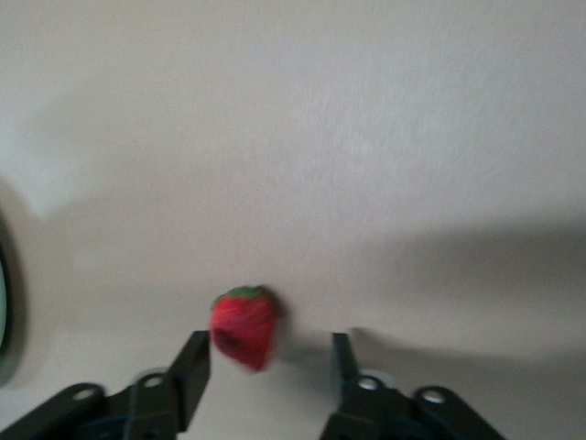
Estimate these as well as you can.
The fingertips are 1.8 cm off the table.
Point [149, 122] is 0.0 cm above the table.
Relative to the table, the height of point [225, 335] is 2.9 cm.
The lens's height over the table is 15.4 cm.
